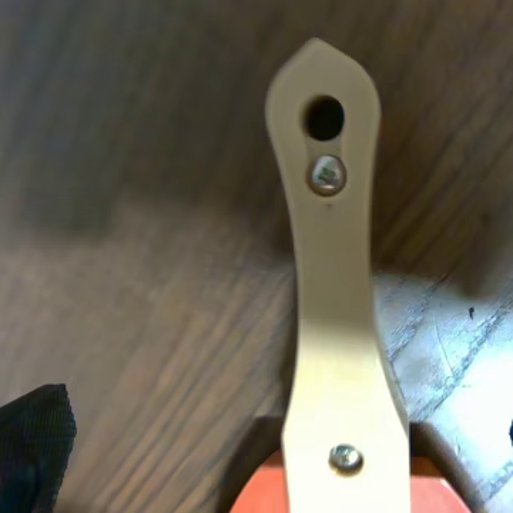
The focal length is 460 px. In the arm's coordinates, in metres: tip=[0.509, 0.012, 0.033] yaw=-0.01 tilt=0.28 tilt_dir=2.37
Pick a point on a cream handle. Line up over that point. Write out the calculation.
Cream handle: at (345, 413)
Going straight down, the gripper lands at: (308, 369)
Error right in the image ≈ 0.009 m
Error up in the image ≈ -0.012 m
Image right, in the arm's axes = (cos(yaw), sin(yaw)) = (cos(-0.01), sin(-0.01)) = (1.000, -0.010)
Image up, in the arm's axes = (-sin(yaw), cos(yaw)) = (0.010, 1.000)
Move = error right · image right + error up · image up = 0.009 · (1.000, -0.010) + (-0.012) · (0.010, 1.000) = (0.009, -0.012) m
New position = tip + move = (0.509, 0.012) + (0.009, -0.012) = (0.518, 0.000) m
Distance to move = √(0.009² + (-0.012)²) = 0.015 m
Lined up before moving (within 0.02 m)? 0.015 < 0.02, so yes
